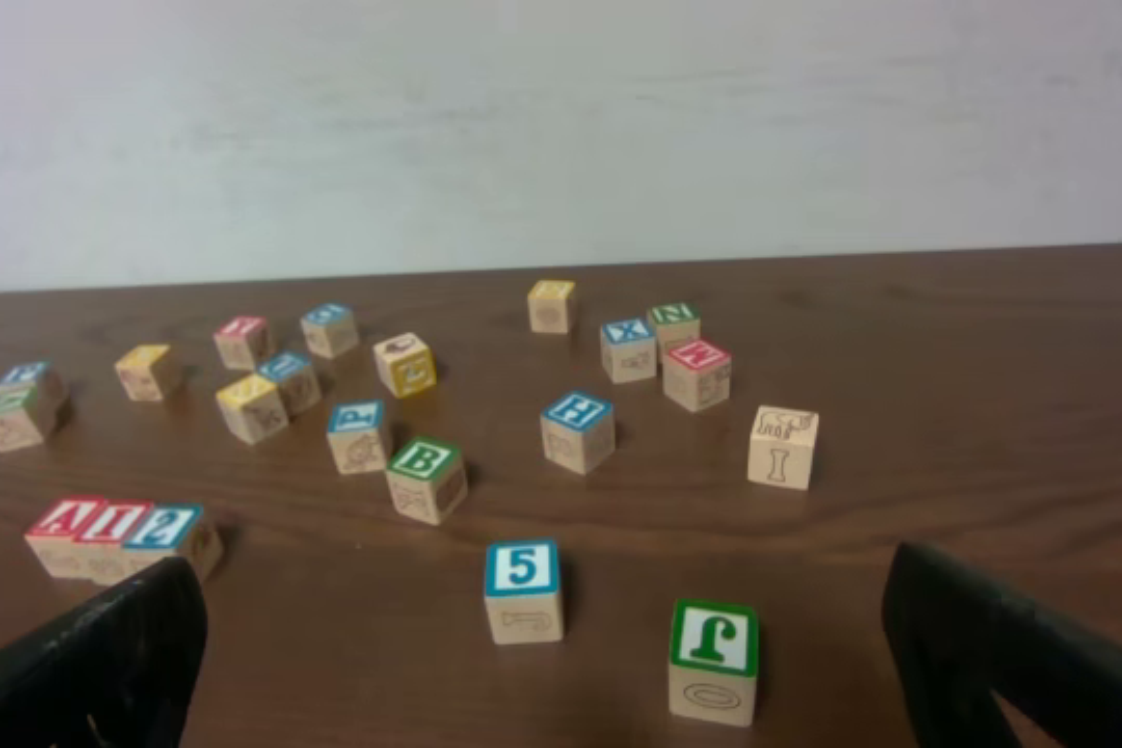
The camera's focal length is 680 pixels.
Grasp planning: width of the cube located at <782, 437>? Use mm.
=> It's about 29 mm across.
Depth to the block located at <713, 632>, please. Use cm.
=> That's 24.1 cm.
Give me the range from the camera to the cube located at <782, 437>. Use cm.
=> Roughly 33.0 cm from the viewpoint.
